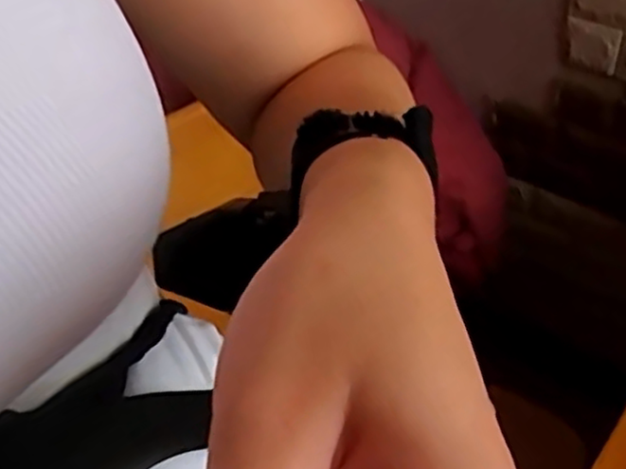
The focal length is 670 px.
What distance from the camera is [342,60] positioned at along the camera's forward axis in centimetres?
32.2

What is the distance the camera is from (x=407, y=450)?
0.112 meters

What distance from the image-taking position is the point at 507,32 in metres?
1.145

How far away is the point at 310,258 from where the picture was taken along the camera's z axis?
5.59 inches

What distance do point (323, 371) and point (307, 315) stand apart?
0.042 ft

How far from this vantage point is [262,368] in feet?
0.413

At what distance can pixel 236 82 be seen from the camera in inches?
12.59

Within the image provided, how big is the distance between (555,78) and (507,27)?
4.47 inches

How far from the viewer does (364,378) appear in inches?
4.79

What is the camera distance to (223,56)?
1.000ft

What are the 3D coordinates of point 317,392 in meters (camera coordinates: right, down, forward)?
(0.001, 0.029, 0.121)

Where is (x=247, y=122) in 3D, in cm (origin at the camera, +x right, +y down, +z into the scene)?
(-2.8, -5.0, 34.3)

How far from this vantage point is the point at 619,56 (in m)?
1.014

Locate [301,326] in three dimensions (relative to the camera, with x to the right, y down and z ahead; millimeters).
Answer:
(-2, 18, 130)
